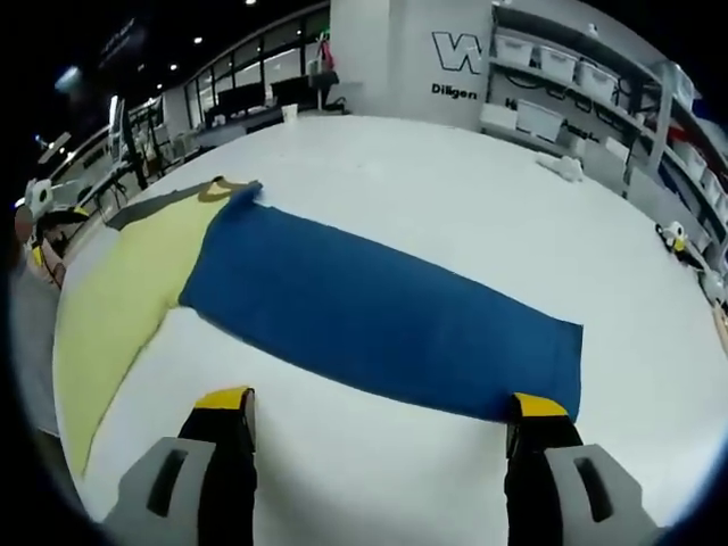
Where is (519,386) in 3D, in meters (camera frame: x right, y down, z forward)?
(0.083, 0.059, 0.115)

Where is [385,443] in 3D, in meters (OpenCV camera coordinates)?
(0.004, 0.077, 0.100)

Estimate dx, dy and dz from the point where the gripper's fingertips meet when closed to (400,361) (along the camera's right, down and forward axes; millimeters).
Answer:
(2, -13, 2)

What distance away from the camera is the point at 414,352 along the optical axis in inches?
5.24

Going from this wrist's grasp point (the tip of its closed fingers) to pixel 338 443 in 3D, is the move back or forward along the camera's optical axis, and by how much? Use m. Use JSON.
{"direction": "back", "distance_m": 0.029}

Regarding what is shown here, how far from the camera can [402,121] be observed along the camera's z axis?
0.715 meters

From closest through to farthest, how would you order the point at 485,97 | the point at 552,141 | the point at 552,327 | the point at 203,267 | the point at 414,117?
the point at 552,327
the point at 203,267
the point at 552,141
the point at 485,97
the point at 414,117

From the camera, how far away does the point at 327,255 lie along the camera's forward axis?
190 millimetres

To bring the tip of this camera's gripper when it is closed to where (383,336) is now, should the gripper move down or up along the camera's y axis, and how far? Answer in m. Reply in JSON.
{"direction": "up", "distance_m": 0.025}

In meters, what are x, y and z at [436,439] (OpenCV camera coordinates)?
(0.029, 0.077, 0.100)

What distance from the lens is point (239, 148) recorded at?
541mm

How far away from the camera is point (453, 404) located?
11.1 centimetres

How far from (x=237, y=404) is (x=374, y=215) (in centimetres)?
20.6

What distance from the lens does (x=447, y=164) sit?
14.47 inches

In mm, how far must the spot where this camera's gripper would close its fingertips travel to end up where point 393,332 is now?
30

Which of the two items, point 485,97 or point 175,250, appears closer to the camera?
point 175,250

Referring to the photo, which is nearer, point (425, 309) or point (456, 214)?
point (425, 309)

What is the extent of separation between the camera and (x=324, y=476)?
0.086 m

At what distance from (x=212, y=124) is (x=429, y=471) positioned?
3117 mm

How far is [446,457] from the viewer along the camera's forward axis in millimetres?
93

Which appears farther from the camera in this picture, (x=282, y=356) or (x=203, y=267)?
(x=203, y=267)

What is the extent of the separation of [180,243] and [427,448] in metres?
0.305

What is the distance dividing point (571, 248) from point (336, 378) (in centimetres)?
28.4

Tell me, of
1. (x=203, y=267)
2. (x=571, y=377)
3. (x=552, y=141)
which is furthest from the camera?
(x=552, y=141)

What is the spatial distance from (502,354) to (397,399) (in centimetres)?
7.0

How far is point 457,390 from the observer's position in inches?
4.58

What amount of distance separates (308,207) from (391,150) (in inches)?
10.23
